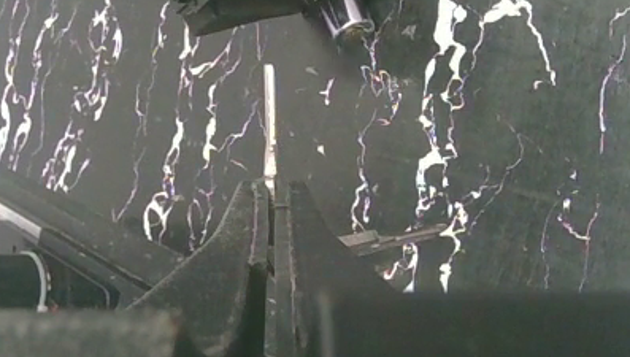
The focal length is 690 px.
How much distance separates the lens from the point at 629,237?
30.4 centimetres

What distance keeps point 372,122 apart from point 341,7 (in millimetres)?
68

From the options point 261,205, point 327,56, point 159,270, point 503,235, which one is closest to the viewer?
point 261,205

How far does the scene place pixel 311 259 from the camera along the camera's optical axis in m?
0.099

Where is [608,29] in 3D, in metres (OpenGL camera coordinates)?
(0.133, 0.068, -0.313)

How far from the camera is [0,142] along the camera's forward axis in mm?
657

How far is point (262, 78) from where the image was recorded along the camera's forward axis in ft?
1.459

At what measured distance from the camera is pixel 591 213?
0.314 metres

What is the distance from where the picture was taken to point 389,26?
386 mm

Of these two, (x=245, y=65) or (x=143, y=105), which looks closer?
(x=245, y=65)

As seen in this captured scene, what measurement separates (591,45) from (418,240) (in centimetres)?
12.9

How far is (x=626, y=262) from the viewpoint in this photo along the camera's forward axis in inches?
11.98

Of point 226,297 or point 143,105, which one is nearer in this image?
point 226,297

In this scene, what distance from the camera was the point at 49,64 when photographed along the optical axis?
2.002 feet

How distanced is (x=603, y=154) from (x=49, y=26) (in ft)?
1.639

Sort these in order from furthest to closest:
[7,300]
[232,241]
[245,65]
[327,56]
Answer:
[7,300]
[245,65]
[327,56]
[232,241]

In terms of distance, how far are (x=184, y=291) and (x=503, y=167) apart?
0.905ft

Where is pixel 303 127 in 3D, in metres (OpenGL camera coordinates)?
(-0.007, 0.032, -0.420)

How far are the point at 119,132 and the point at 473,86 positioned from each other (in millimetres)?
300

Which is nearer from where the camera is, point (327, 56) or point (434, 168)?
point (434, 168)

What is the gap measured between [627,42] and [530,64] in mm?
44

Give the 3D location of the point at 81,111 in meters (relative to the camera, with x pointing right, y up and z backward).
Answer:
(-0.198, 0.056, -0.572)

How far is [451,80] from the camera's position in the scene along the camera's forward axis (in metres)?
0.360
